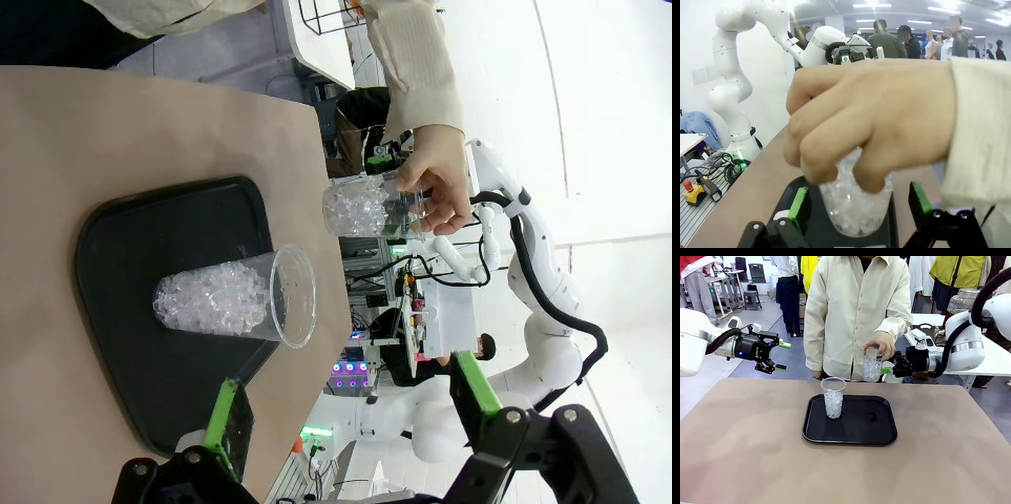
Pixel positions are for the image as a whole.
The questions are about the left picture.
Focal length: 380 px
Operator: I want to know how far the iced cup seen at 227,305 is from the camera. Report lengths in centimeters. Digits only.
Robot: 30.9
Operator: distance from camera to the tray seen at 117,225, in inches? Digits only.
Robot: 12.0
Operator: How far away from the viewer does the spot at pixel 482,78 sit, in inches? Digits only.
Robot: 133.3
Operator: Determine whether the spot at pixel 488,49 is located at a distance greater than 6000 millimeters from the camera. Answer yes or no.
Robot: no
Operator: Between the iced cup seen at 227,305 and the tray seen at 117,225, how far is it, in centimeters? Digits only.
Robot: 13.2
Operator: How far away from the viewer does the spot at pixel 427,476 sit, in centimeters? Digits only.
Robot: 259.8
